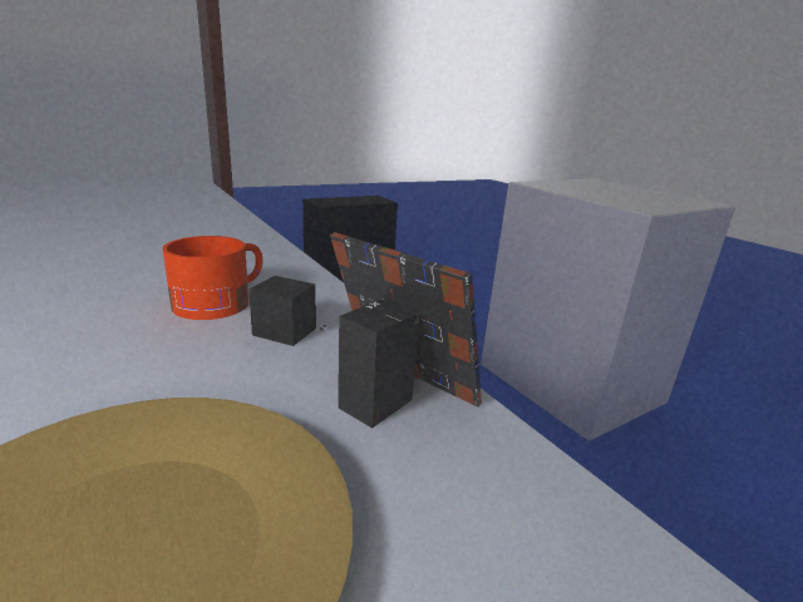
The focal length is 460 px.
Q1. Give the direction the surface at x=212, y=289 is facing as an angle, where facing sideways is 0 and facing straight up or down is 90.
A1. 0 deg

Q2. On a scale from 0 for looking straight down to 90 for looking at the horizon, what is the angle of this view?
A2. 67 deg

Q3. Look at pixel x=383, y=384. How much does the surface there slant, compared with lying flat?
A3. 90 deg

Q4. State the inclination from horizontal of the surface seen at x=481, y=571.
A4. 0 deg

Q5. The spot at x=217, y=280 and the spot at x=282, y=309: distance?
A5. 10.4 cm

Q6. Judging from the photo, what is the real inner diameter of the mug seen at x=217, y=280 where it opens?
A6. 8.5 cm

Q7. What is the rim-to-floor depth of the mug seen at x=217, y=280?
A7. 7.5 cm

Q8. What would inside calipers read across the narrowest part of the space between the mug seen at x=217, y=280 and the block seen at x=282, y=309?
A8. 5.1 cm

